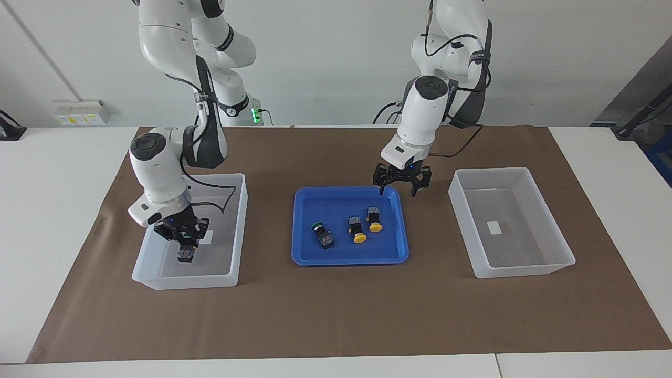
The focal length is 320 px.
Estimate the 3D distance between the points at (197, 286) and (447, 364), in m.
0.666
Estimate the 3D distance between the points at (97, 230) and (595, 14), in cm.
228.1
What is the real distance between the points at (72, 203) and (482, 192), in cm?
131.9
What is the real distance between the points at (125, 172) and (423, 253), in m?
1.010
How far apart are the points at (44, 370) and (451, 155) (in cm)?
129.7
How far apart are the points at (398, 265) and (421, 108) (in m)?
0.460
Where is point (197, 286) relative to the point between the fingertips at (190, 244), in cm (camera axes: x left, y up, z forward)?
-3.6, -10.5, -3.9
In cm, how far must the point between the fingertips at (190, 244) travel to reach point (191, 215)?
14.2
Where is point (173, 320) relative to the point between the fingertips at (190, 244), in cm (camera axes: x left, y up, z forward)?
0.6, -17.8, -8.5
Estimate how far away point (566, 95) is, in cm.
198.3
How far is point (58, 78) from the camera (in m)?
1.714
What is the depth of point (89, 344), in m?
0.782
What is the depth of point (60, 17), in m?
1.468
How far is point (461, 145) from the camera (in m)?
1.201
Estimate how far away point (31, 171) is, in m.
1.081
